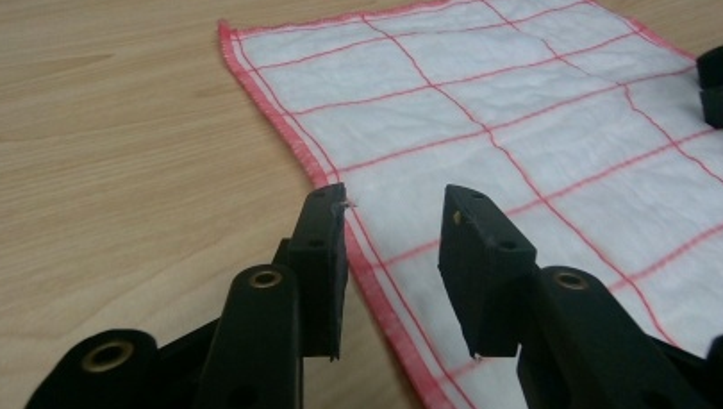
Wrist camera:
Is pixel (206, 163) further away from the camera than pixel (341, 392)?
Yes
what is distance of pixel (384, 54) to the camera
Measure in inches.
Its depth is about 9.4 inches.
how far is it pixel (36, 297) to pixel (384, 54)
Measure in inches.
Roughly 8.2 inches.
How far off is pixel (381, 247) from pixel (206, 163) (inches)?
About 3.5 inches, straight-line.
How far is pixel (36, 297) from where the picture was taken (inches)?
I'd say 5.3 inches.
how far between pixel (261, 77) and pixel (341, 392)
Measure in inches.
That's roughly 6.7 inches.
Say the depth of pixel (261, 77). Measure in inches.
I'd estimate 8.6 inches.
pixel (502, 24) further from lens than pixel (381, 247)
Yes
